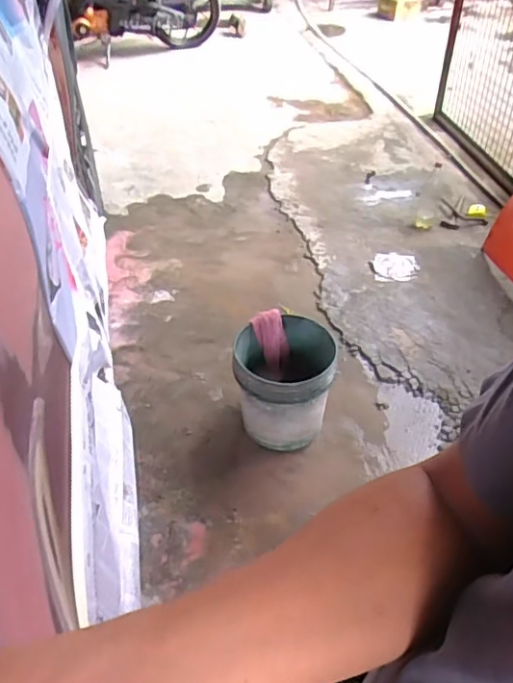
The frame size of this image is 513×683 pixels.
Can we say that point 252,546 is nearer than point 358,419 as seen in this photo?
Yes

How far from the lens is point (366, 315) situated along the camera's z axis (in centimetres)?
238.7

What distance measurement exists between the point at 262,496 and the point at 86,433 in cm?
77.4

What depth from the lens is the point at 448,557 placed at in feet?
0.991

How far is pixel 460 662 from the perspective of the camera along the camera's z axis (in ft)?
0.841

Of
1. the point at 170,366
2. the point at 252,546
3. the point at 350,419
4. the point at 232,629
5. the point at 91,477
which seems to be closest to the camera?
the point at 232,629

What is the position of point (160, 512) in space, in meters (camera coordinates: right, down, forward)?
(-0.283, 0.506, 1.641)

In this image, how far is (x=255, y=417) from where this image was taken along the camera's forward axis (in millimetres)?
1719

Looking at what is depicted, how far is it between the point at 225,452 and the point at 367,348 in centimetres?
74.2

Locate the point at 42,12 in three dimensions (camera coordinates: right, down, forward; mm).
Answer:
(-581, -897, 1617)

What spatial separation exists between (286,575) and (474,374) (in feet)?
6.619

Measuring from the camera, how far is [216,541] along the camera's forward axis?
154.5cm

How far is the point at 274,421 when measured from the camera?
169.3 cm

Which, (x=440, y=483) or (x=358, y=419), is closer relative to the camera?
(x=440, y=483)

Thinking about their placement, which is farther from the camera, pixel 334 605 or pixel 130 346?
pixel 130 346

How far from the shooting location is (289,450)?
1802 mm

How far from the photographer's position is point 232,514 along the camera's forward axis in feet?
5.322

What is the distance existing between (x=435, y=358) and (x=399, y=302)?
0.381 metres

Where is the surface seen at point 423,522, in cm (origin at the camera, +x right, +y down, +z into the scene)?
(9.7, 10.6, 31.8)

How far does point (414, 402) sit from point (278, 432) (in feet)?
1.871

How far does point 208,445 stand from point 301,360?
0.417 meters

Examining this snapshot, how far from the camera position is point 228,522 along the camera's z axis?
159.8 cm

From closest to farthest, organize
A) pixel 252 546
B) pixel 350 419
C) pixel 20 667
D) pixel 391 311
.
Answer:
pixel 20 667 < pixel 252 546 < pixel 350 419 < pixel 391 311
